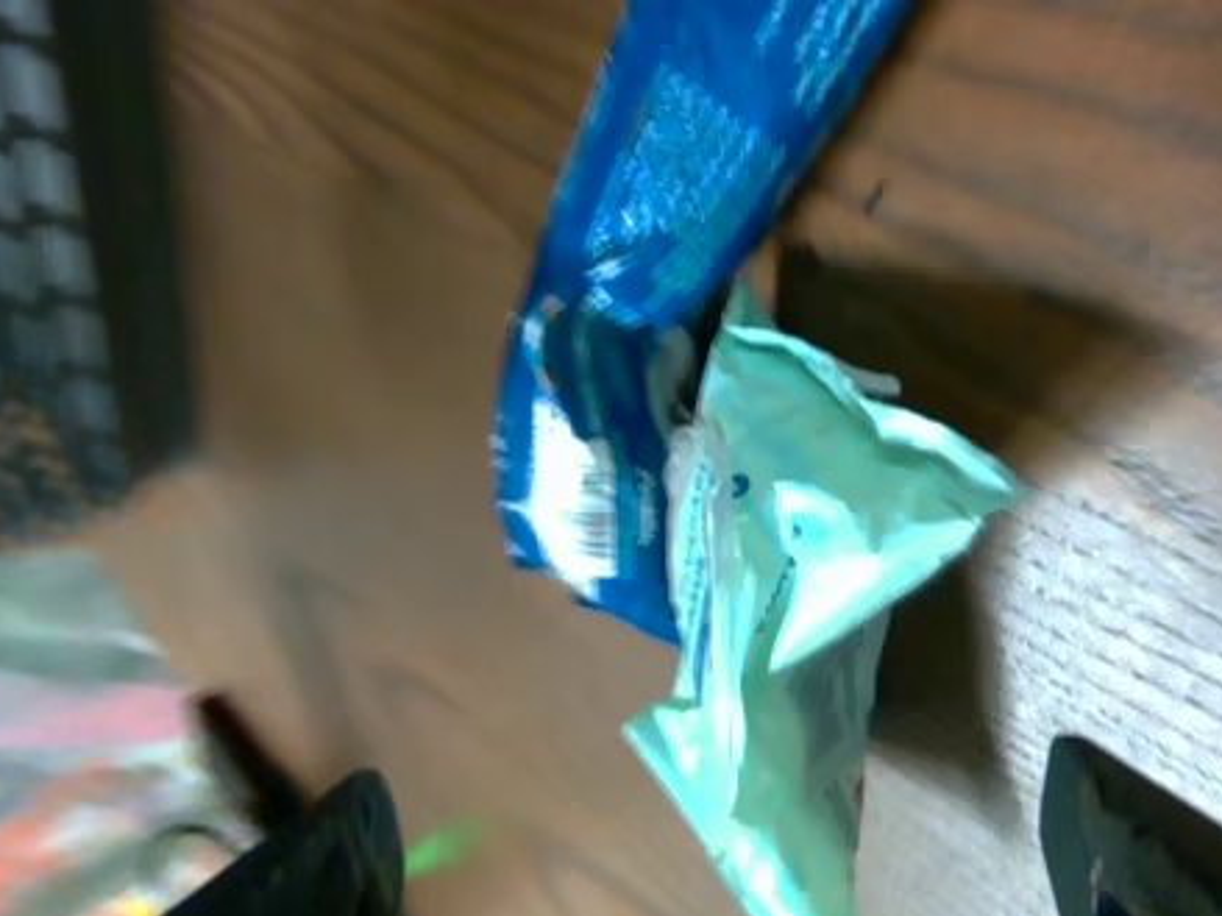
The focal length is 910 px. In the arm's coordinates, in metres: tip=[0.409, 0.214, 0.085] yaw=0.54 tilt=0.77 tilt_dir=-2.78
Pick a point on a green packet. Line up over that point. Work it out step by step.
Green packet: pixel (836, 496)
Spot straight below the gripper: (1073, 578)
Offset right in the image ~ -0.022 m
Offset up in the image ~ 0.019 m
Image right, in the arm's axes = (cos(yaw), sin(yaw)) = (cos(0.54), sin(0.54)) = (0.858, 0.514)
Image up, in the arm's axes = (-sin(yaw), cos(yaw)) = (-0.514, 0.858)
Move = offset right * image right + offset up * image up = -0.022 * (0.858, 0.514) + 0.019 * (-0.514, 0.858) = (-0.029, 0.005) m
Goal = tip + move = (0.409, 0.214) + (-0.029, 0.005) = (0.380, 0.219) m
Length of the move = sqrt((-0.029)**2 + 0.005**2) = 0.029 m
Lined up before the move (within 0.02 m)? 0.029 >= 0.02, so no
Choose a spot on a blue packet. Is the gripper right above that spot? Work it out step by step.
Blue packet: pixel (733, 73)
Spot straight below the gripper: (1073, 578)
Offset right in the image ~ -0.052 m
Offset up in the image ~ 0.084 m
Image right, in the arm's axes = (cos(yaw), sin(yaw)) = (cos(0.54), sin(0.54)) = (0.858, 0.514)
Image up, in the arm's axes = (-sin(yaw), cos(yaw)) = (-0.514, 0.858)
Move = offset right * image right + offset up * image up = -0.052 * (0.858, 0.514) + 0.084 * (-0.514, 0.858) = (-0.088, 0.045) m
Goal = tip + move = (0.409, 0.214) + (-0.088, 0.045) = (0.321, 0.259) m
Length of the move = sqrt((-0.088)**2 + 0.045**2) = 0.099 m
Lined up (within 0.02 m)? 0.099 >= 0.02, so no
